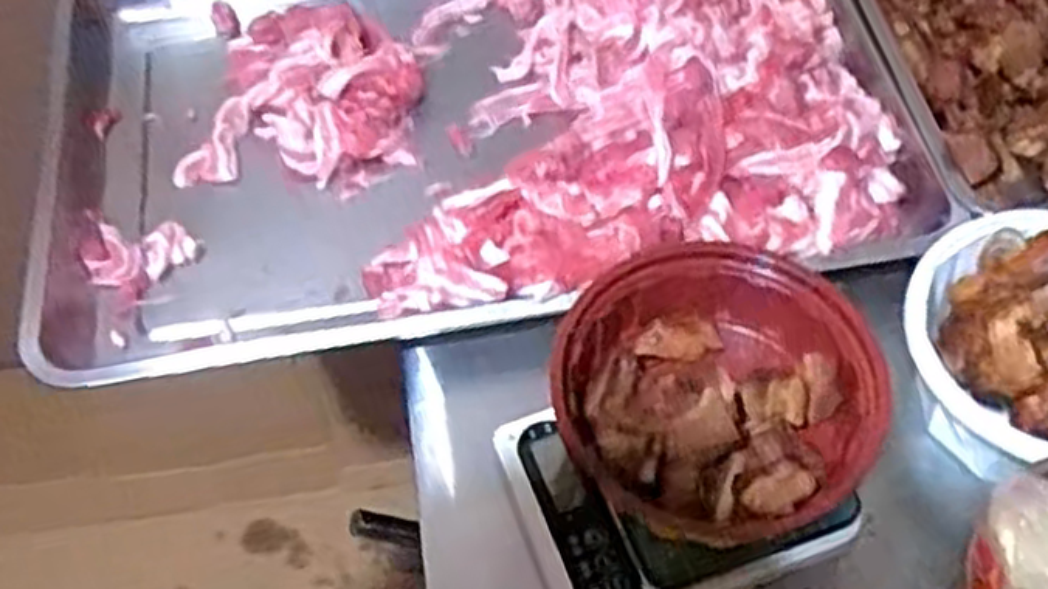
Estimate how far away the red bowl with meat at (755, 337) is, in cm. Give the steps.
Endpoints: (550, 396), (893, 396)
Real size ≈ 19.0 cm
Size in the image = 893 - 550 = 343 px
Focal length ≈ 1080 px
Depth = focal length · real size / size in the image = 1080 · 19.0 / 343 = 59.8 cm
